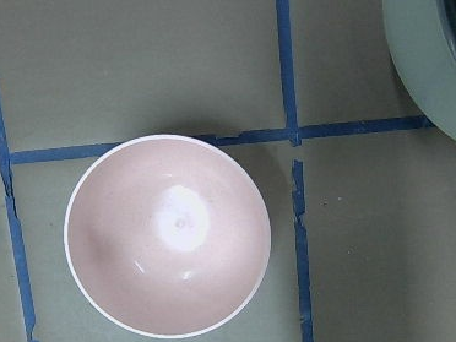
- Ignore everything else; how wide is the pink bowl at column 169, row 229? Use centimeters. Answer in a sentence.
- Edge to edge, the pink bowl at column 169, row 229 spans 15 cm.
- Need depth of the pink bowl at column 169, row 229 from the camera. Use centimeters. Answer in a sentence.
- The z-distance from the camera to the pink bowl at column 169, row 229 is 47 cm.
